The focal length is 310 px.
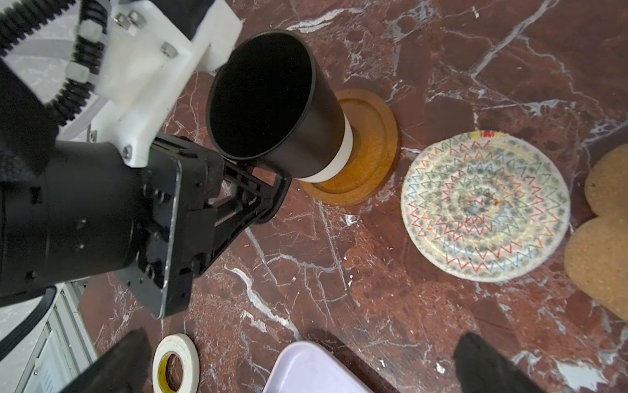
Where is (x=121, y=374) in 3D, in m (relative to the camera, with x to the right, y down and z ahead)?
(-0.050, 0.043, 0.081)

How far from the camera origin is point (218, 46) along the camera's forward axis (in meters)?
0.150

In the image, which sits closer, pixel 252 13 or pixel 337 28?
pixel 337 28

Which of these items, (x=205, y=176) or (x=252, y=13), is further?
(x=252, y=13)

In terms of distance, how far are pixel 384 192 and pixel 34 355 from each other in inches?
26.76

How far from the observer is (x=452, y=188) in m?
0.248

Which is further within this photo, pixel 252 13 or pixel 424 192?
pixel 252 13

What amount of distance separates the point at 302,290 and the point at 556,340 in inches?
7.45

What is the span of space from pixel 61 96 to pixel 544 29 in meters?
0.315

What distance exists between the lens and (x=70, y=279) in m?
0.124

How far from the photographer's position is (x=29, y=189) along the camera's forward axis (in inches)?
4.01

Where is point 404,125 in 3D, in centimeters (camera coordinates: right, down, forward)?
(8.1, -6.1, 28.2)

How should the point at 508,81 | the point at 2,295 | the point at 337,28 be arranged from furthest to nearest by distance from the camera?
the point at 337,28
the point at 508,81
the point at 2,295

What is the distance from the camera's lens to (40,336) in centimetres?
55.1

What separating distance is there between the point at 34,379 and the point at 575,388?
742 mm

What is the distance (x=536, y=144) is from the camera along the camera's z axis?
231 mm

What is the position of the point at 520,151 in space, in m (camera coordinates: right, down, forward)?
(0.147, -0.031, 0.229)

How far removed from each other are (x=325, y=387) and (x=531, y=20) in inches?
12.80

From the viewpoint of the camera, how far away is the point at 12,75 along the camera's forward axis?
0.220 feet

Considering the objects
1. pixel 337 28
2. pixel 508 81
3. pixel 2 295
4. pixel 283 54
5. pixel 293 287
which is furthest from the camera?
pixel 337 28

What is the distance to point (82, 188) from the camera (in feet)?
0.375

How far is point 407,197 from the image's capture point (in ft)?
0.864

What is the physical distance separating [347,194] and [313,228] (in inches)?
1.99
